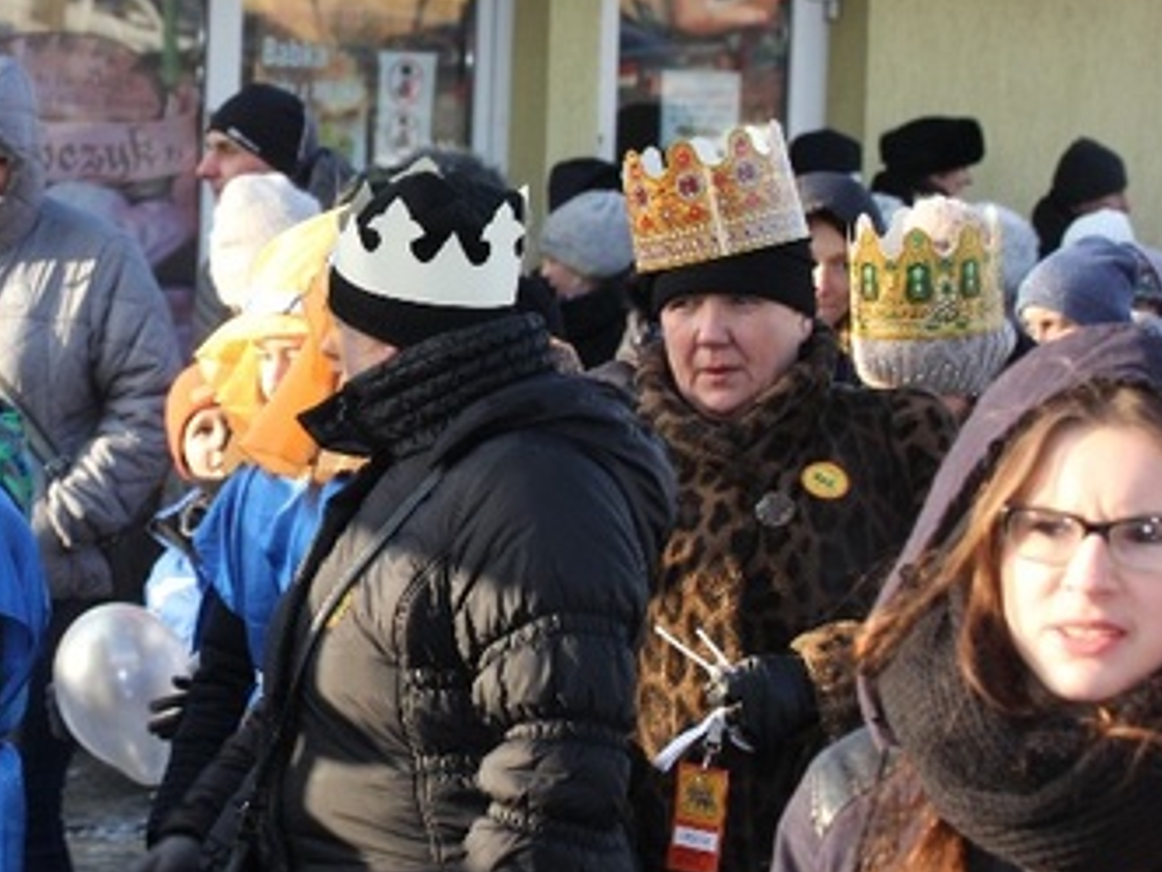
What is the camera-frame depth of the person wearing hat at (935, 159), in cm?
1089.8
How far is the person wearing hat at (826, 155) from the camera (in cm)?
1033.6
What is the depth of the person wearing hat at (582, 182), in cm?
996.1
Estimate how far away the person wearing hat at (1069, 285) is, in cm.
684.4
